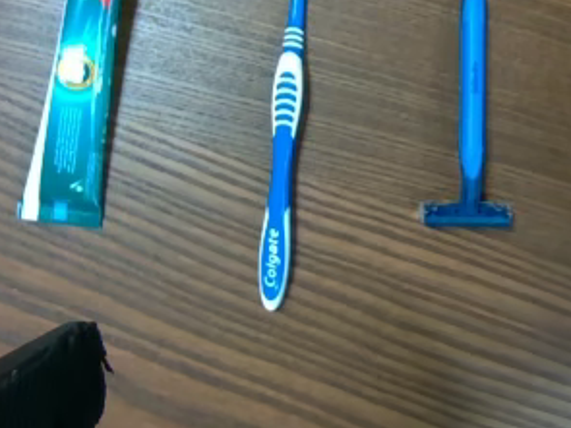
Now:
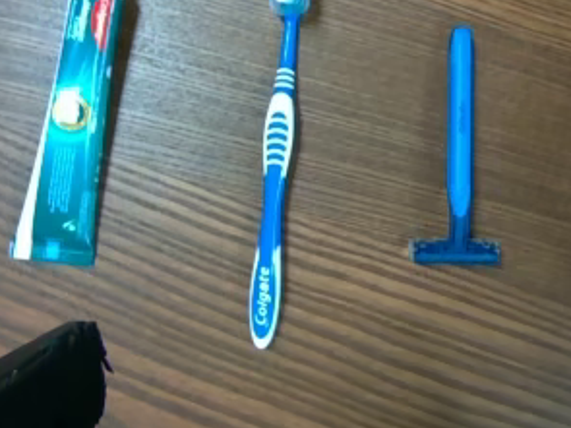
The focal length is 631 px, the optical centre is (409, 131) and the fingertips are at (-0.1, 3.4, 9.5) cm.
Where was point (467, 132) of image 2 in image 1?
[479, 95]
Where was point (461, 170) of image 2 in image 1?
[473, 133]
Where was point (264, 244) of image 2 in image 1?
[273, 208]
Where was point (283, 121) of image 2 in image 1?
[292, 81]
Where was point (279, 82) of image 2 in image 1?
[288, 41]
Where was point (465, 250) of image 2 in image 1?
[476, 213]
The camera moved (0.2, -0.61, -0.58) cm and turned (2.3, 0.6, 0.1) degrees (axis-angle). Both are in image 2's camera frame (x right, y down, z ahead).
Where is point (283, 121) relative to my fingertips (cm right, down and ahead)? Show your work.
In image 1: (292, 81)
Lens distortion: small
Corrected for the turn = (292, 81) rotated by (-2.3, -0.6, -0.1) degrees = (285, 107)
Disparity in y = 107 - 121 = -14 px
Pixels from centre = 107 - 131 = -24 px
Depth = (focal length * move down - pixels from centre * move ahead) / disparity = (631 * (-0.61) - (-24) * (-0.58)) / (-14) = (-384.91 - 13.92) / (-14) = -398.83 / (-14) = 28.5 cm
Right of the camera = (x - centre x) * depth / focal length = (283 - 409) * 28.5 / 631 = -5.7 cm
Down from the camera = (y - centre y) * depth / focal length = (121 - 131) * 28.5 / 631 = -0.5 cm
Offset = (right, down, depth) - fingertips = (-5.7, -0.5, 28.5) - (-0.1, 3.4, 9.5) = (-5.6, -3.9, 19.0) cm
Between the fingers? no
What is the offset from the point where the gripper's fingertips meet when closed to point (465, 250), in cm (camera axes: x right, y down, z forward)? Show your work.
In image 1: (476, 213)
Lens distortion: small
Corrected for the turn = (476, 213) rotated by (-2.3, -0.6, -0.1) degrees = (470, 239)
Disparity in y = 239 - 250 = -11 px
Pixels from centre = 239 - 131 = 108 px
Depth = (focal length * move down - pixels from centre * move ahead) / disparity = (631 * (-0.61) - 108 * (-0.58)) / (-11) = (-384.91 - (-62.64)) / (-11) = -322.27 / (-11) = 29.3 cm
Right of the camera = (x - centre x) * depth / focal length = (465 - 409) * 29.3 / 631 = 2.6 cm
Down from the camera = (y - centre y) * depth / focal length = (250 - 131) * 29.3 / 631 = 5.5 cm
Offset = (right, down, depth) - fingertips = (2.6, 5.5, 29.3) - (-0.1, 3.4, 9.5) = (2.7, 2.1, 19.8) cm
Between the fingers? no
